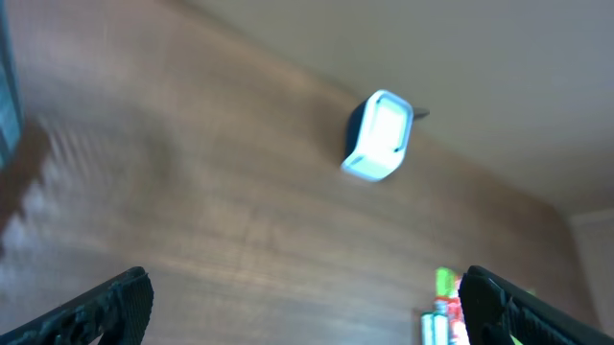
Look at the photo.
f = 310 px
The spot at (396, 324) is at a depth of 47.2 cm.
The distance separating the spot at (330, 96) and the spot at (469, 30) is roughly 24.5 cm.
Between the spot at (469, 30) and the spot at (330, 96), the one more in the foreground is the spot at (469, 30).
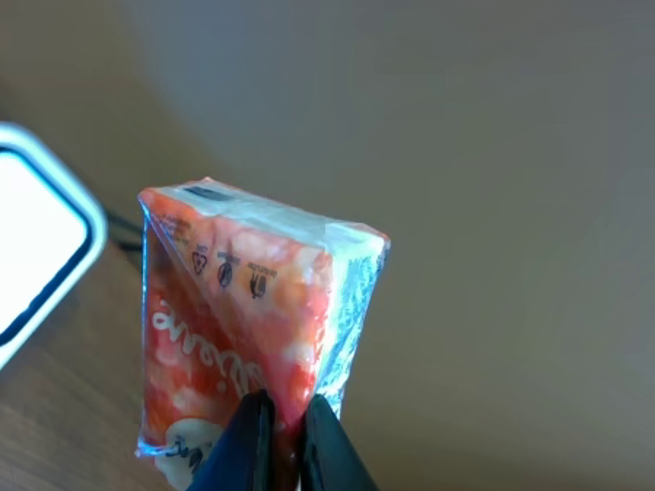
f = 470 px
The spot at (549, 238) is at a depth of 28.2 cm.
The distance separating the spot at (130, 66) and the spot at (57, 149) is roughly 10.1 cm.
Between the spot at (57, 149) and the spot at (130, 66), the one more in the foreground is the spot at (130, 66).
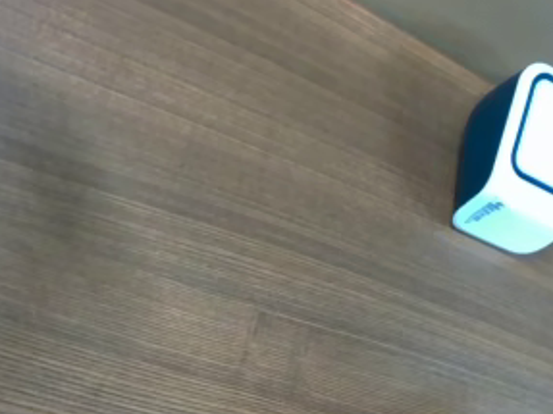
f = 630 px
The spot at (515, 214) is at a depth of 45.2 cm.
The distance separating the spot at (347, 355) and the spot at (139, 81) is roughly 22.3 cm.
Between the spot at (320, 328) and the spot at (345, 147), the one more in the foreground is the spot at (320, 328).
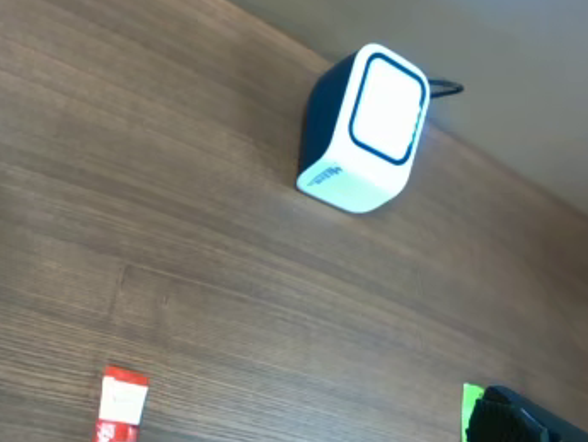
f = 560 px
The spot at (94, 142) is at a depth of 39.1 cm.
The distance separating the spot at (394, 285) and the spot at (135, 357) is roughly 27.4 cm.
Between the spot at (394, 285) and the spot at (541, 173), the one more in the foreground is the spot at (394, 285).
